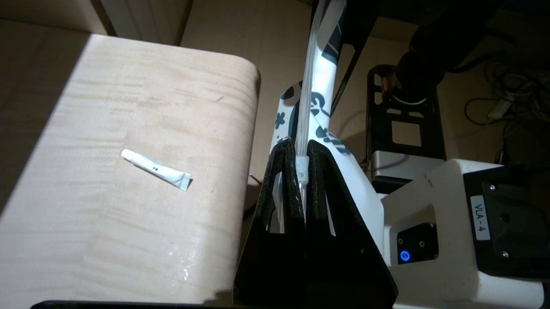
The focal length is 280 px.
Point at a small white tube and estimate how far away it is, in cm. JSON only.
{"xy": [176, 177], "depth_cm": 27.5}
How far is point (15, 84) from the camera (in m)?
0.306
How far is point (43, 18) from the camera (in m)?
0.331
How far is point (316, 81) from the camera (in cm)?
13.8
